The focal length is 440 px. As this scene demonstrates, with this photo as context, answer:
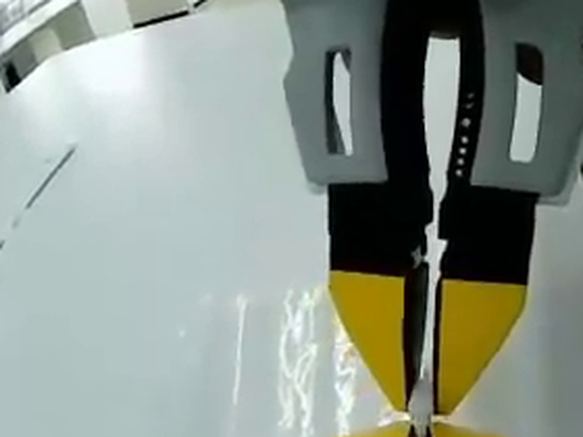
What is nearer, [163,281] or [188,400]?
[188,400]

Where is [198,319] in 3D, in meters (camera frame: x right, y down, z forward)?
(-0.064, 0.066, 0.287)

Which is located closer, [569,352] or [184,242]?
[569,352]

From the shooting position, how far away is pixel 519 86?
98 mm

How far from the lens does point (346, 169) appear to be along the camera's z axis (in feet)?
0.38

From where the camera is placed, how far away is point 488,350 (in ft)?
0.35

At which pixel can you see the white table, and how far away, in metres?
[113,406], 0.256 metres

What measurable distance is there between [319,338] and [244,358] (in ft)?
0.16

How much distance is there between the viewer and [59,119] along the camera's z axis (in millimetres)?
666

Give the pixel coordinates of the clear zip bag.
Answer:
(421, 402)

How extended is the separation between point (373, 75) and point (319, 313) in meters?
0.18

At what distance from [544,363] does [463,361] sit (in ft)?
0.41

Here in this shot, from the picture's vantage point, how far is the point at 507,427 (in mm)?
179

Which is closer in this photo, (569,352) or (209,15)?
(569,352)

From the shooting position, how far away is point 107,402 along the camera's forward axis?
0.850 ft

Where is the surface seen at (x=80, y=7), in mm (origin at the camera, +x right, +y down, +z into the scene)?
(-1523, -1356, 2492)

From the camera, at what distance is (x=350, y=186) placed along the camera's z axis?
117 millimetres

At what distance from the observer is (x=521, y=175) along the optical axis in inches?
3.77
